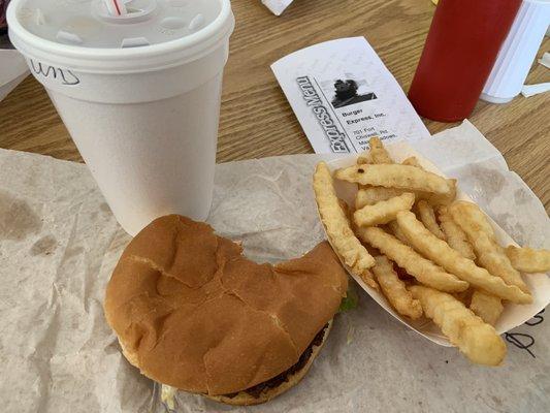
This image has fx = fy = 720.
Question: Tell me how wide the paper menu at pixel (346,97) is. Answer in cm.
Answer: Just about 7.6 cm.

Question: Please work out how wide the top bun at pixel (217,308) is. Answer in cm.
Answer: About 10.5 cm, judging by the image.

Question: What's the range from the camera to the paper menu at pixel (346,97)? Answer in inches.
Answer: That's 18.6 in.

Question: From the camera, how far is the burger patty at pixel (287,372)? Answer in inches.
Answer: Maybe 13.3 in.

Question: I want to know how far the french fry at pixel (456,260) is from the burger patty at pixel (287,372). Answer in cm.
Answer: It's about 9.4 cm.

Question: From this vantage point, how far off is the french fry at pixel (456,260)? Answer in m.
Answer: That's 0.328 m.

